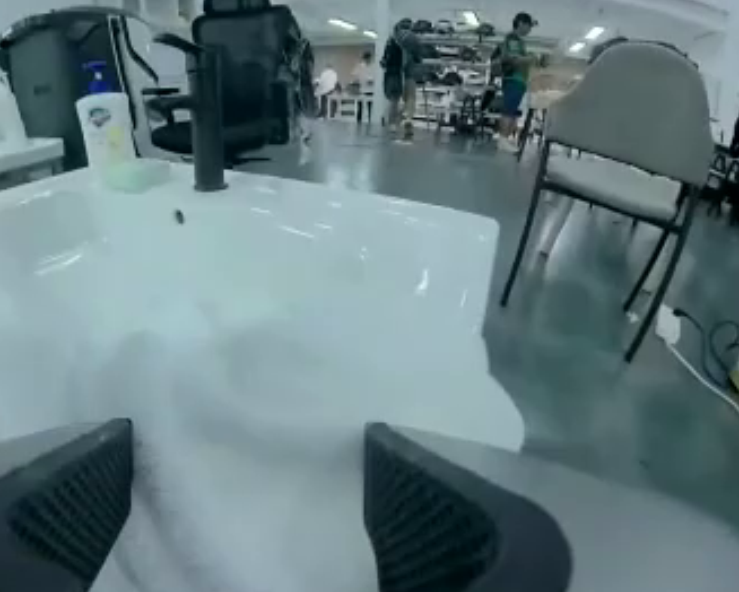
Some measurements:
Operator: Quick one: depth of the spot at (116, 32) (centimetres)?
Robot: ~96.1 cm
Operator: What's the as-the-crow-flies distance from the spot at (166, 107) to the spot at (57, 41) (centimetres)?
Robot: ~136.2 cm
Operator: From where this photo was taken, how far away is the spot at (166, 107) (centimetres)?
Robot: ~29.2 cm
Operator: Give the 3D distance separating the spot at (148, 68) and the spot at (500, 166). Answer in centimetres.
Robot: ~328.3 cm
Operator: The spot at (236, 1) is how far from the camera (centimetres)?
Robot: ~122.0 cm
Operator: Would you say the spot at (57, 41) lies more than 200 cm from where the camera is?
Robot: no
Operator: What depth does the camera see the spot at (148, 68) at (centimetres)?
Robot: ~121.7 cm
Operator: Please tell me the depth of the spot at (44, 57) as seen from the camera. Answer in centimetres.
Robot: ~76.4 cm
